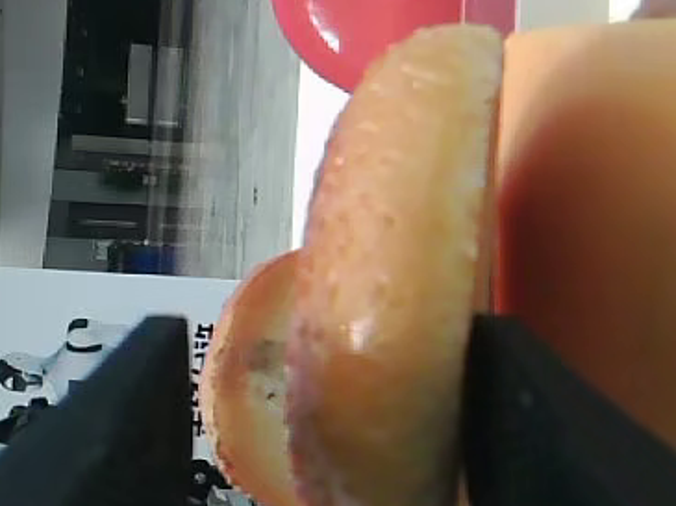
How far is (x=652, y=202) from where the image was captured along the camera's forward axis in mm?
138

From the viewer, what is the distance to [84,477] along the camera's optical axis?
80 millimetres

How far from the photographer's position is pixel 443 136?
4.39 inches

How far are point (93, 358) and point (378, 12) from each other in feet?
8.11

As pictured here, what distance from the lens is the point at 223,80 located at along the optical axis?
6.00m

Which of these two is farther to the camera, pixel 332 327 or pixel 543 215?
pixel 543 215

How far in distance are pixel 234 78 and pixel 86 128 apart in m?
1.40

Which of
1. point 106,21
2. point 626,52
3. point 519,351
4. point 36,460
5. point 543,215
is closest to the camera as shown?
point 36,460

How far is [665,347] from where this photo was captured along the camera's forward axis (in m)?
0.14

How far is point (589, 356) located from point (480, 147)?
56 millimetres

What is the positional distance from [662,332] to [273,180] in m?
4.94

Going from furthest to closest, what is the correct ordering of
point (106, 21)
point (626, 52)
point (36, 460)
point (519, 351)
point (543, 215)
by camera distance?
point (106, 21) > point (543, 215) > point (626, 52) > point (519, 351) > point (36, 460)

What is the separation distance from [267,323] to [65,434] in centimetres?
21.2

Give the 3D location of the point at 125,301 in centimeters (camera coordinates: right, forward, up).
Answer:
(-62.8, 267.8, -14.1)

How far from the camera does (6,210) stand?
6171 millimetres

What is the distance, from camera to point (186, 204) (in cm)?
687.6

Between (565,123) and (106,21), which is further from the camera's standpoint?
(106,21)

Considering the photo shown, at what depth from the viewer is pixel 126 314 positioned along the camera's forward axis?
2.67 meters

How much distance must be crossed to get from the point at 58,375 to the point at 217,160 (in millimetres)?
3715

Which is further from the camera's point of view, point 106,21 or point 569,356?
point 106,21

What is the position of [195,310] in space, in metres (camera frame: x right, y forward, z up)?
(-0.430, 2.740, -0.172)

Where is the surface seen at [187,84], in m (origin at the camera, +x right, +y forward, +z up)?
(-1.142, 6.794, 1.282)

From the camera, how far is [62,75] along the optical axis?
6298mm
